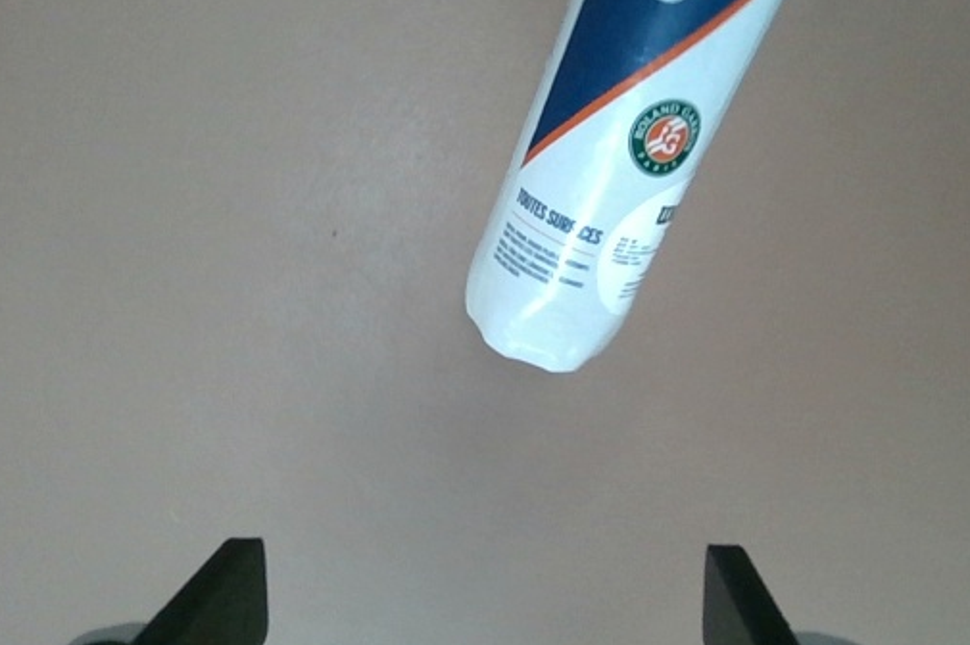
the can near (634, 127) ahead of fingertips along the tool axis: 0.12 m
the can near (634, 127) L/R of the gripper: right
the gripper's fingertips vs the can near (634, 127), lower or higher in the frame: lower
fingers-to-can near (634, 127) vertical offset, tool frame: up by 0.12 m
